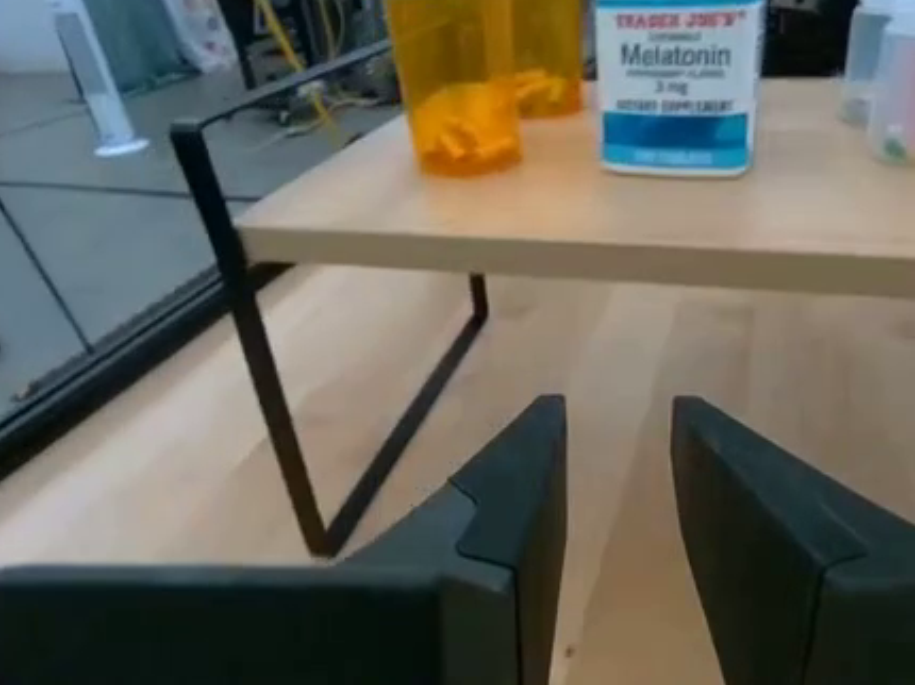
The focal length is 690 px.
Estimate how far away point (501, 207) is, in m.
0.215
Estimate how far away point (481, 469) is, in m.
0.080
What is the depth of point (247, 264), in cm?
22.4
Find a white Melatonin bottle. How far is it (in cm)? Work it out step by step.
Position in the image: (677, 56)
Opposite edges: (596, 53), (758, 53)
Span in the image = 758 - 596 = 162 px
Real span ≈ 4.8 cm
Distance = focal length * real span / span in the image = 690 * 4.8 / 162 = 20.4 cm
